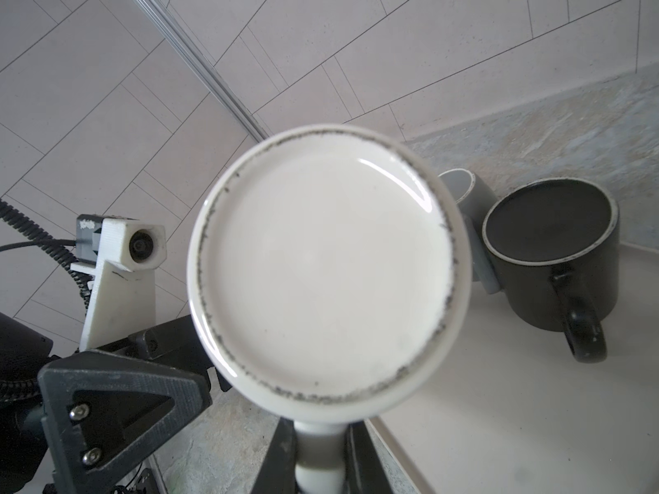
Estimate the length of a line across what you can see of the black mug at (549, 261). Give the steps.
Actual span ≈ 12.0 cm
Edges: (549, 330), (551, 178)
Apparent span = sqrt((551 - 549)^2 + (330 - 178)^2) = 152 px
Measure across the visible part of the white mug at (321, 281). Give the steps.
Actual span ≈ 6.3 cm
Edges: (237, 389), (418, 158)
Apparent span = sqrt((418 - 237)^2 + (389 - 158)^2) = 293 px
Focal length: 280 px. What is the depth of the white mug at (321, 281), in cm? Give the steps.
Depth = focal length * actual span / apparent span = 280 * 6.3 / 293 = 6.0 cm
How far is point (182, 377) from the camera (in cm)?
12.9
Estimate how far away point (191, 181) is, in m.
0.725
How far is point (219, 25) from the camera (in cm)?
60.4
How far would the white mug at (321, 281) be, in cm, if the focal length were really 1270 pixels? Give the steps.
Depth = focal length * actual span / apparent span = 1270 * 6.3 / 293 = 27.3 cm
